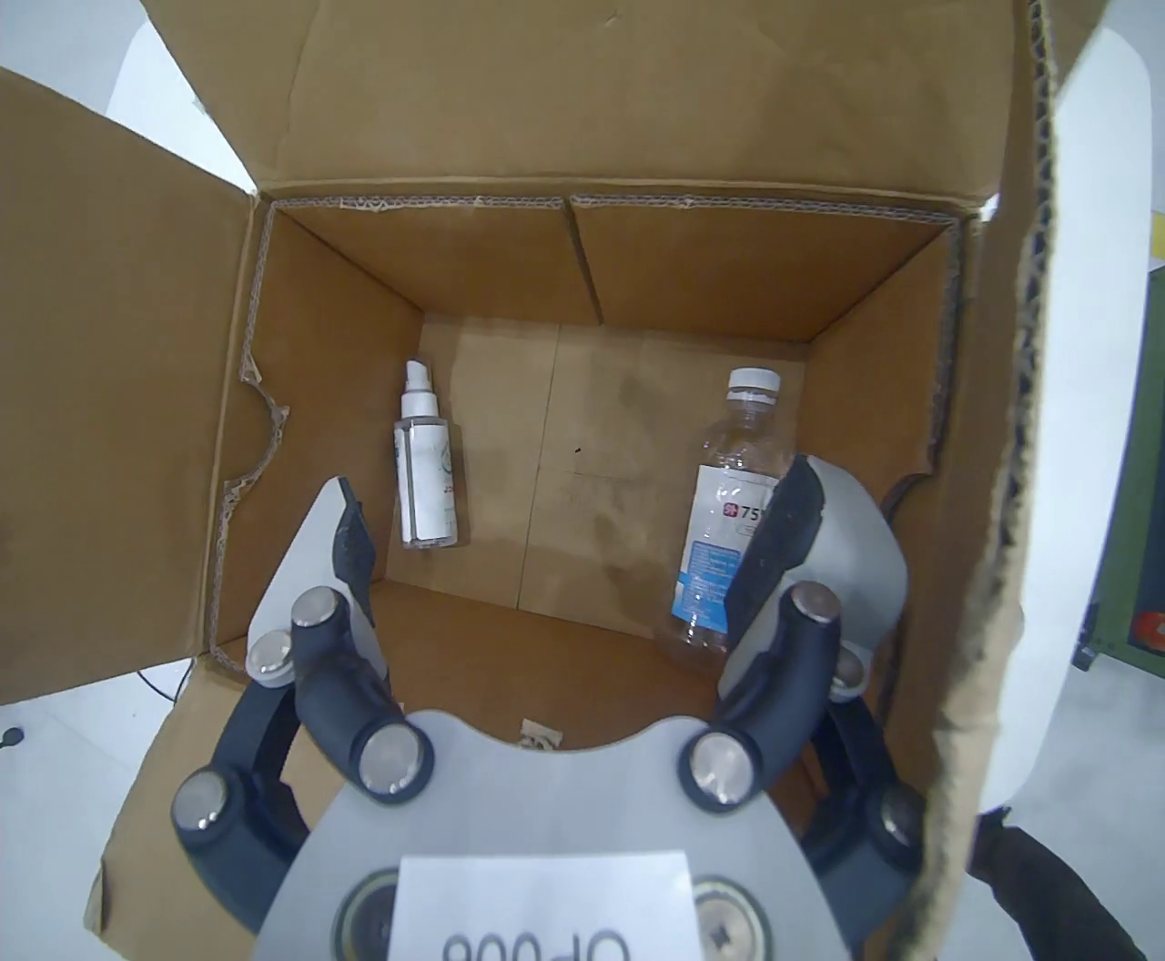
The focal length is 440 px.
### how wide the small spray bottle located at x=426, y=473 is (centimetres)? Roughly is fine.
roughly 4 cm

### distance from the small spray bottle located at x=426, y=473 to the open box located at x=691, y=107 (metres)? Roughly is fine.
It's about 0.26 m.

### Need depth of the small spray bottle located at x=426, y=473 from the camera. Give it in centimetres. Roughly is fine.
Maybe 31 cm.

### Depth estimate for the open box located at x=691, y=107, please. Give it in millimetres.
Around 135 mm.

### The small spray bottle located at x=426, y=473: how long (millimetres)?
Roughly 139 mm at its longest.

